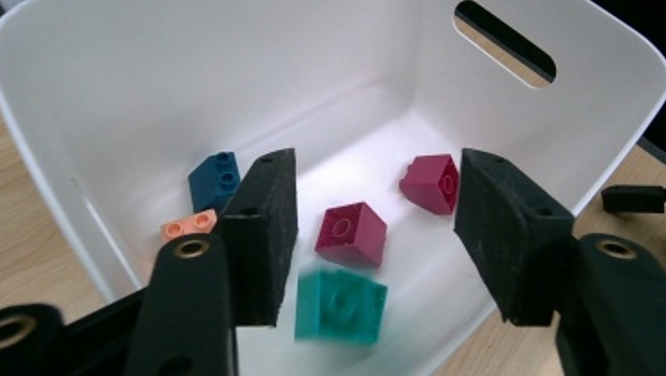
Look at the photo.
Would the bin at pixel (228, 51) mostly fit inside a crop of the image's right half?
No.

To look directly at the dark blue brick at pixel (213, 179), should a person sharing the camera's viewpoint turn left or right?
Left.

Suppose an object were set at the exact midpoint of the teal brick at pixel (340, 304) and the dark blue brick at pixel (213, 179). Would it show up right of the teal brick at pixel (340, 304) in the image?
No.

